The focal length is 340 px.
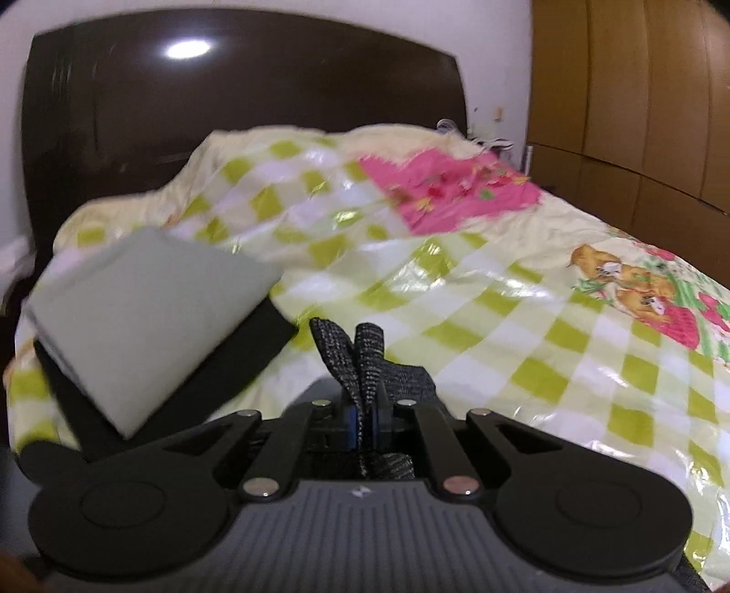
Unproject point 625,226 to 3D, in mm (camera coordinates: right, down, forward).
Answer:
(1636, -516, 1597)

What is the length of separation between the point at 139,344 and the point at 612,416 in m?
0.447

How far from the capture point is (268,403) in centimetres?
28.8

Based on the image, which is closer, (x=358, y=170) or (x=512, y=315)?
(x=512, y=315)

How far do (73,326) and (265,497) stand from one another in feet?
0.999

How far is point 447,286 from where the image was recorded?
0.470 metres

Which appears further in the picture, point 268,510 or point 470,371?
point 470,371

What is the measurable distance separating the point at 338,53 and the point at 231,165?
0.590 metres

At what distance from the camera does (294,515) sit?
0.047 meters

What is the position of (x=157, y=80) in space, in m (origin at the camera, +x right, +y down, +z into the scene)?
(-0.483, -0.540, 0.554)

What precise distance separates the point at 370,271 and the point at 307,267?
0.281 feet

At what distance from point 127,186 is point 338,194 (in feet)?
1.606

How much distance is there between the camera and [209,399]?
0.272m

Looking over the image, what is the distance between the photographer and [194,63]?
1.946ft

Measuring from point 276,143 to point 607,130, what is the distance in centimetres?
200.1

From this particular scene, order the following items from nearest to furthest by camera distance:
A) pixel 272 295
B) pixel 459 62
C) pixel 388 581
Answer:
pixel 388 581 < pixel 272 295 < pixel 459 62

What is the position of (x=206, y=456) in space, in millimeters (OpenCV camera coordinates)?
(-33, 31, 62)

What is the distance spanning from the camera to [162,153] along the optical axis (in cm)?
62.7

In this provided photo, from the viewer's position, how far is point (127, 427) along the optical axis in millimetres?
201

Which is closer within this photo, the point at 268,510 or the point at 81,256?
the point at 268,510

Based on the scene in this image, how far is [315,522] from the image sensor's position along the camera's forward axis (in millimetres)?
46

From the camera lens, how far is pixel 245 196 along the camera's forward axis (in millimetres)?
568

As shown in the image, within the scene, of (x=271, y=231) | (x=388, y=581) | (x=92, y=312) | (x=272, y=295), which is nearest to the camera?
(x=388, y=581)
